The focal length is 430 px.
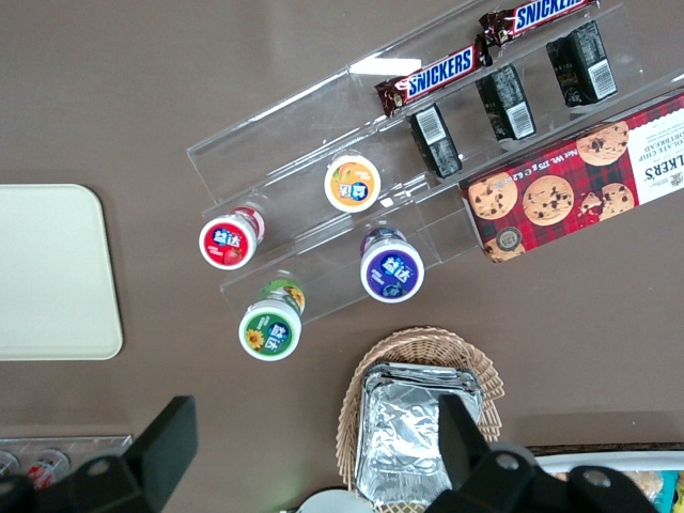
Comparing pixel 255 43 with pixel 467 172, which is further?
pixel 255 43

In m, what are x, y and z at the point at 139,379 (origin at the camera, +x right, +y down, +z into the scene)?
(-0.314, 0.191, 0.641)

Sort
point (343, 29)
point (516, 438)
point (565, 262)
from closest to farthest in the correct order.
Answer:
point (343, 29)
point (565, 262)
point (516, 438)

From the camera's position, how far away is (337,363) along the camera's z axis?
2.076ft

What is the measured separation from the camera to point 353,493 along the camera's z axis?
0.66 meters

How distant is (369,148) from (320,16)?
0.17m

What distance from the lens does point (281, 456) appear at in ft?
2.20

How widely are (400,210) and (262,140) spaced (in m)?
0.20

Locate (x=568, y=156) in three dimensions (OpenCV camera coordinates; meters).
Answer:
(0.204, -0.090, 0.396)

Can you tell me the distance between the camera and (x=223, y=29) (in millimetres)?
524

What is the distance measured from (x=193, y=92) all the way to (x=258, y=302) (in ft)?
1.02

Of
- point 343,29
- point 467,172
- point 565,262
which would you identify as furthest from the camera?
point 565,262

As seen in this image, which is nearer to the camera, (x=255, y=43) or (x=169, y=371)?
(x=255, y=43)

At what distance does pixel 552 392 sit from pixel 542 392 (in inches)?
0.57

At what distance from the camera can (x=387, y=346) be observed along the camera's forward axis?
58.4 centimetres

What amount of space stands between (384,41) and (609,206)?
32.1 centimetres

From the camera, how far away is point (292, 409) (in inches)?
25.64

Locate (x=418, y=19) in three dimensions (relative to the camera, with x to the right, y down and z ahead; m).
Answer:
(0.085, -0.284, 0.519)

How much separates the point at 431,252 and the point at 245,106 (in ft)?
0.98

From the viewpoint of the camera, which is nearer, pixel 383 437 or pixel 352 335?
pixel 383 437

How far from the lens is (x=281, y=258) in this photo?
1.764 feet

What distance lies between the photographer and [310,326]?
612 mm

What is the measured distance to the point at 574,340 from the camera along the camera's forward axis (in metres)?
0.63
